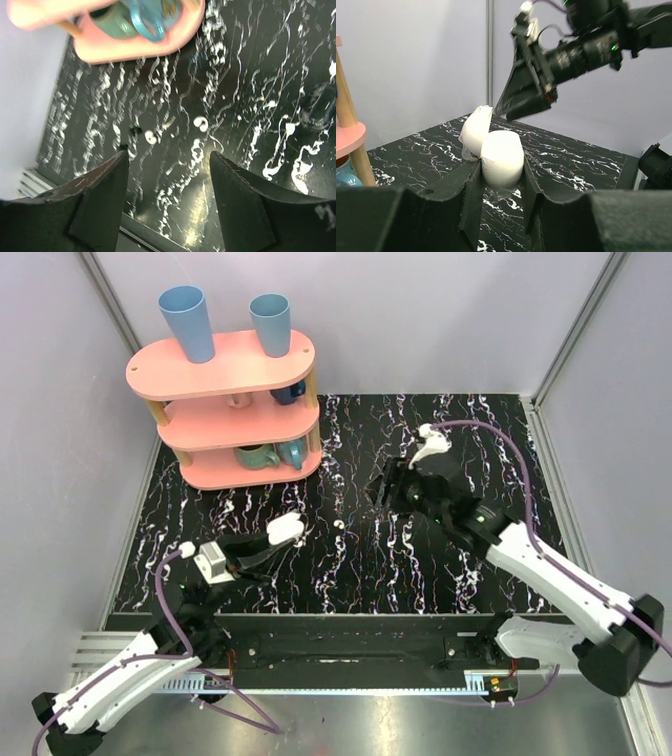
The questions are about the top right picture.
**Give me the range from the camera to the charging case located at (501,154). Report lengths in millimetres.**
115

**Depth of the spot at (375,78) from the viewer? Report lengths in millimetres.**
639

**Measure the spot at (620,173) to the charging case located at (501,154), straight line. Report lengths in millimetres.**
625

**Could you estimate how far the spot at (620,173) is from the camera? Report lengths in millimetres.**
615

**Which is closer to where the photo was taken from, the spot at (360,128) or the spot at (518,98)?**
spot at (518,98)

